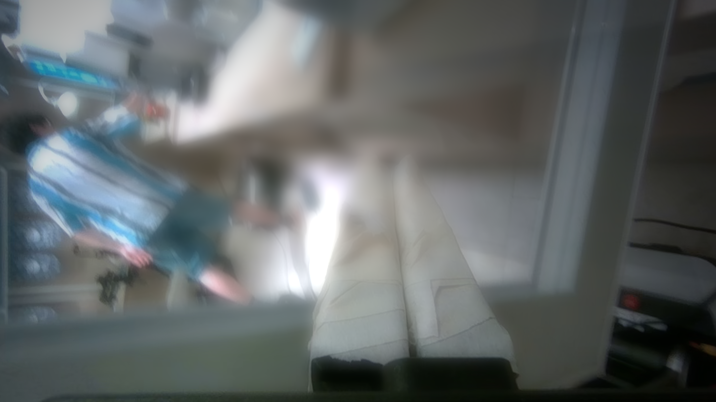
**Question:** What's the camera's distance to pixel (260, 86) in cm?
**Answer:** Approximately 98 centimetres

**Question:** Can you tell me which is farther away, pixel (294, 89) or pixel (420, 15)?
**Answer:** Pixel (294, 89)

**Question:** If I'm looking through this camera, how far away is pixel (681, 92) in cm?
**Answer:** Approximately 63 centimetres

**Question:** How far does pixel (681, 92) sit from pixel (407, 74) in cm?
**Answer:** Approximately 50 centimetres

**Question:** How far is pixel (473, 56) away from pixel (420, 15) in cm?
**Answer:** Approximately 12 centimetres

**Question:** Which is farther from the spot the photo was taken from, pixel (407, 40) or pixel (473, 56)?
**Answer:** Pixel (407, 40)

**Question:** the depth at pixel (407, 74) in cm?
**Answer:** Approximately 49 centimetres

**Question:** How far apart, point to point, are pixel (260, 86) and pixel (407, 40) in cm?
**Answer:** Approximately 60 centimetres

